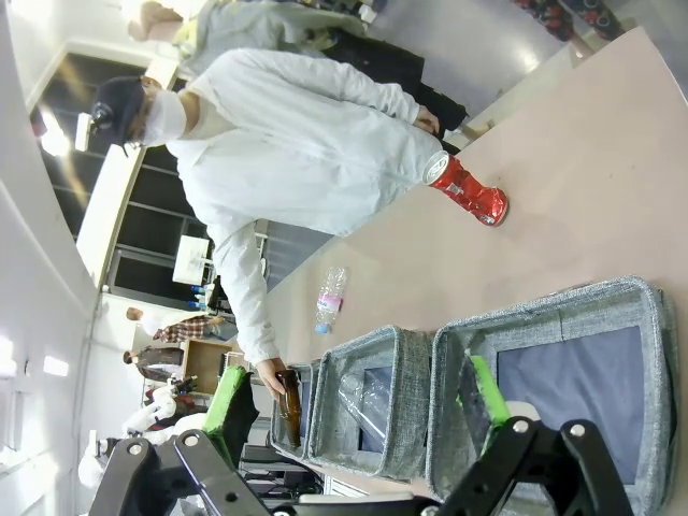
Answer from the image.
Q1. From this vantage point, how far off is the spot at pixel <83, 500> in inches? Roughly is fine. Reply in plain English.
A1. Close to 131 in.

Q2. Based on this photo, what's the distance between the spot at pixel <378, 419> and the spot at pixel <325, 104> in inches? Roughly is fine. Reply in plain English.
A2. 27 in

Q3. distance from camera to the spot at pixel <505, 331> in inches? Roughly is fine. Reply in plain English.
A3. Approximately 18 in.

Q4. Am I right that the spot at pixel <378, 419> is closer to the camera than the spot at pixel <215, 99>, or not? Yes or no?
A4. Yes

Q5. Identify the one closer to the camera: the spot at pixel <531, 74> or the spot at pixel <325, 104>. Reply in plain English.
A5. That would be the spot at pixel <325, 104>.

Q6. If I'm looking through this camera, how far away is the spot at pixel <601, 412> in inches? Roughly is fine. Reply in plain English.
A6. Approximately 12 in.

